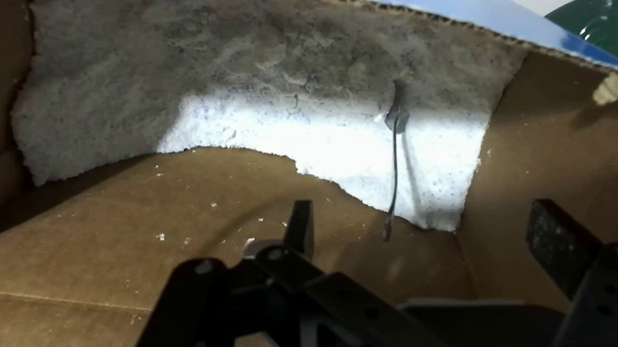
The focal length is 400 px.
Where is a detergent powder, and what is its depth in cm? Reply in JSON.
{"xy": [322, 128], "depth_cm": 31.8}
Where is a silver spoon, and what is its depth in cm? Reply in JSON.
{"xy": [395, 162], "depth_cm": 30.4}
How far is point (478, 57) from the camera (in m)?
0.25
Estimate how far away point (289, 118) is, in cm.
31.9
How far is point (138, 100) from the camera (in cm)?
29.0
